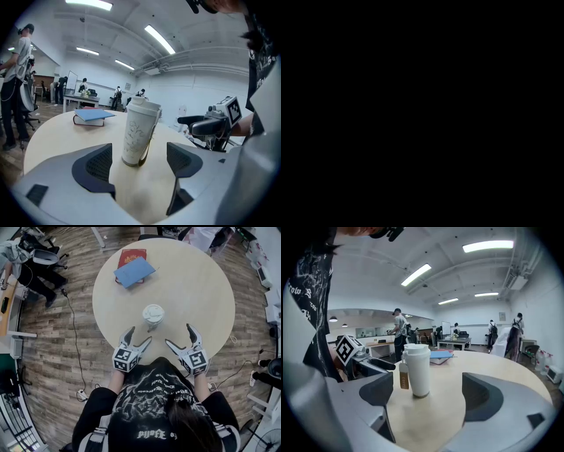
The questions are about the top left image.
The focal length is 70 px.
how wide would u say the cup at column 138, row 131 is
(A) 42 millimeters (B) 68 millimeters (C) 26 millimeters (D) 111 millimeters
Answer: (B) 68 millimeters
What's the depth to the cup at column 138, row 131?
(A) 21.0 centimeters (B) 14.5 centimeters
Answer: (B) 14.5 centimeters
